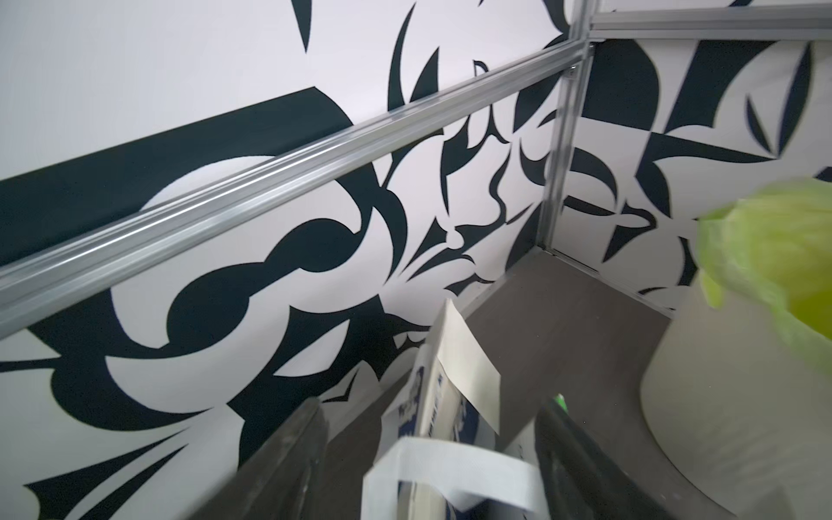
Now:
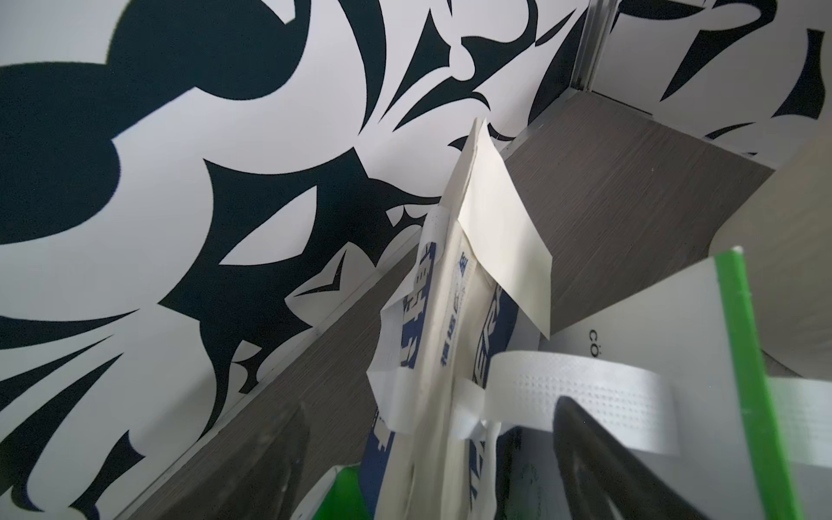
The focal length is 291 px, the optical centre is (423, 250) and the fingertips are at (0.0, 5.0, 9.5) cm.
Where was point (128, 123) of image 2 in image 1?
[260, 288]
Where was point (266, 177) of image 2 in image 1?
[321, 315]
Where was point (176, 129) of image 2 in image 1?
[281, 290]
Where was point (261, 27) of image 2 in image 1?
[340, 235]
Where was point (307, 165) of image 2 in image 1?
[347, 306]
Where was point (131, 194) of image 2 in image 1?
[242, 329]
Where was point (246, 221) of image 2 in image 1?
[299, 344]
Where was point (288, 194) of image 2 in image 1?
[330, 325]
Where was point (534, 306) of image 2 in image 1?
[489, 412]
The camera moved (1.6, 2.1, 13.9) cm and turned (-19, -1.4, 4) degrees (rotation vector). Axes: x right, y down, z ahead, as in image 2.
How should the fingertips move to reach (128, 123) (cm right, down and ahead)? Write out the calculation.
Match in image 1: (260, 288)
Lens distortion: small
With the camera's turn undone = (260, 288) rotated by (19, 1.4, -4) degrees = (268, 202)
Shift in x = 268 - 128 = 140 px
Pixels from centre = 268 - 423 = -155 px
Depth = (focal length × move right - pixels from centre × move ahead) / shift = (291 × 1.6 - (-155) × 13.9) / 140 = (465.6 - (-2154.5)) / 140 = 2620.1 / 140 = 18.7 cm
Right of the camera ≈ -19.1 cm
Down from the camera ≈ -7.6 cm
Offset = (right, down, depth) - fingertips = (-19.1, -7.6, 18.7) - (0.0, 5.0, 9.5) = (-19.1, -12.6, 9.2) cm
Would the fingertips close on that exact spot? no
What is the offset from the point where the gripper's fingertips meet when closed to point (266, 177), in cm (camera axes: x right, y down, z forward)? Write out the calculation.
Match in image 1: (321, 315)
Lens distortion: small
With the camera's turn undone = (321, 315) rotated by (19, 1.4, -4) degrees = (332, 224)
Shift in x = 332 - 266 = 66 px
Pixels from centre = 332 - 423 = -91 px
Depth = (focal length × move right - pixels from centre × move ahead) / shift = (291 × 1.6 - (-91) × 13.9) / 66 = (465.6 - (-1264.9)) / 66 = 1730.5 / 66 = 26.2 cm
Right of the camera ≈ -14.2 cm
Down from the camera ≈ -6.1 cm
Offset = (right, down, depth) - fingertips = (-14.2, -6.1, 26.2) - (0.0, 5.0, 9.5) = (-14.2, -11.1, 16.7) cm
Would the fingertips close on that exact spot? no
